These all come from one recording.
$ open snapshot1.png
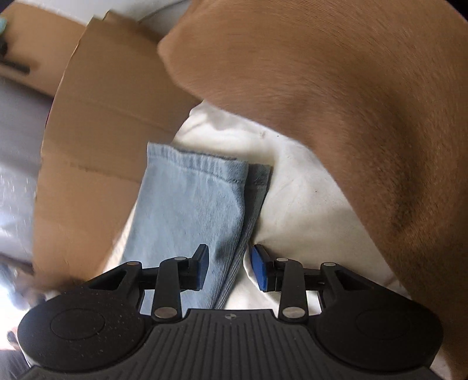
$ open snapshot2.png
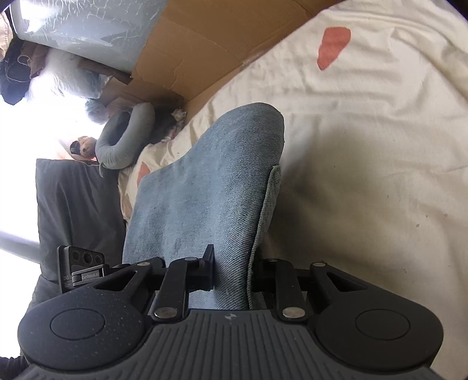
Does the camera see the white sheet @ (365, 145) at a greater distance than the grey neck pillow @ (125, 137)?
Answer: Nope.
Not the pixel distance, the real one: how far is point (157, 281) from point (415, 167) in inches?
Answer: About 7.5 inches.
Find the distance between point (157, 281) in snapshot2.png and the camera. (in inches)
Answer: About 3.5 inches.
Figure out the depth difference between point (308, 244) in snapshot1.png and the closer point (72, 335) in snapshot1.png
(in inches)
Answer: About 3.0 inches.
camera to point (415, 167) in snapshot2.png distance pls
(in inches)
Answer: About 4.8 inches.
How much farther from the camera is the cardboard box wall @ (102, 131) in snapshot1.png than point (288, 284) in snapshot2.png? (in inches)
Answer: 7.0 inches.
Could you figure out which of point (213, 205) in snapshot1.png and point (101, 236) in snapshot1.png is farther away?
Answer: Point (101, 236) in snapshot1.png.
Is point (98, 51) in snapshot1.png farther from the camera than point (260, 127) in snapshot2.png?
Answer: Yep.
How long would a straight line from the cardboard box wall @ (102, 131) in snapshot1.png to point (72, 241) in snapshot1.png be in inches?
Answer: About 12.5 inches.
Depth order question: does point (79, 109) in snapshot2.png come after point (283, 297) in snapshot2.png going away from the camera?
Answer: Yep.
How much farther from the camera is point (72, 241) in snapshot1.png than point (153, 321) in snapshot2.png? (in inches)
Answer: 14.0 inches.
